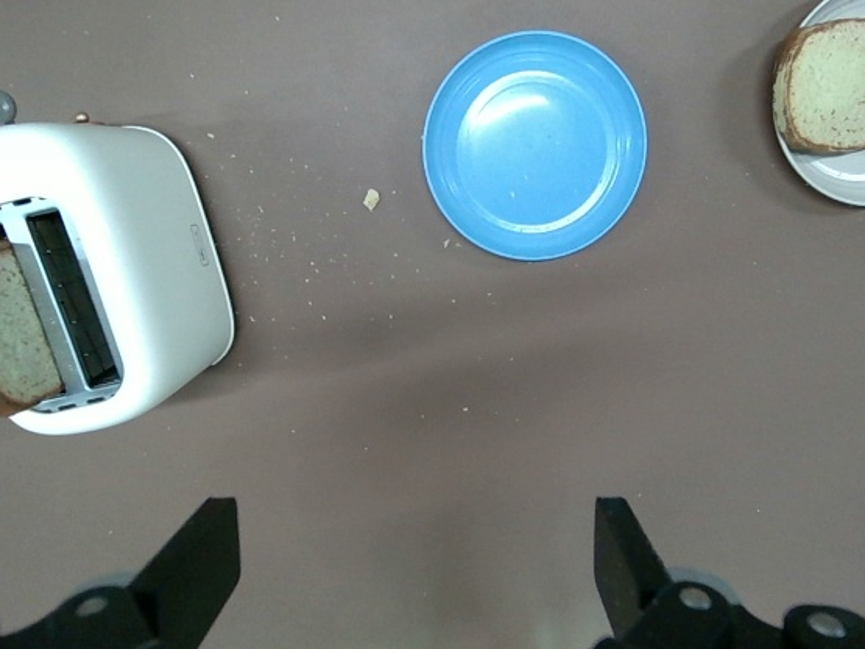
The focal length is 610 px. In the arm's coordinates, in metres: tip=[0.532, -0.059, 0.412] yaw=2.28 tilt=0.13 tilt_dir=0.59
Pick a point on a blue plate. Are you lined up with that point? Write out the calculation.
Blue plate: at (536, 122)
Spot straight below the gripper: (453, 248)
Gap right in the picture ≈ 0.078 m
Gap up in the picture ≈ 0.115 m
Picture right, in the arm's axes = (cos(yaw), sin(yaw)) = (cos(2.28), sin(2.28)) = (-0.651, 0.759)
Picture up, in the arm's axes = (-sin(yaw), cos(yaw)) = (-0.759, -0.651)
Move = gap right × picture right + gap up × picture up = 0.078 × (-0.651, 0.759) + 0.115 × (-0.759, -0.651) = (-0.138, -0.016) m
New position = tip + move = (0.532, -0.059) + (-0.138, -0.016) = (0.394, -0.075) m
Length of the move = √((-0.138)² + (-0.016)²) = 0.139 m
Lined up (within 0.02 m)? 0.139 ≥ 0.02, so no
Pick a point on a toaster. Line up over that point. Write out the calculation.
Toaster: at (97, 205)
Spot straight below the gripper: (453, 248)
Gap right in the picture ≈ -0.239 m
Gap up in the picture ≈ 0.061 m
Picture right, in the arm's axes = (cos(yaw), sin(yaw)) = (cos(2.28), sin(2.28)) = (-0.651, 0.759)
Picture up, in the arm's axes = (-sin(yaw), cos(yaw)) = (-0.759, -0.651)
Move = gap right × picture right + gap up × picture up = -0.239 × (-0.651, 0.759) + 0.061 × (-0.759, -0.651) = (0.109, -0.221) m
New position = tip + move = (0.532, -0.059) + (0.109, -0.221) = (0.641, -0.280) m
Length of the move = √(0.109² + (-0.221)²) = 0.246 m
Already lined up (within 0.02 m)? 0.246 ≥ 0.02, so no
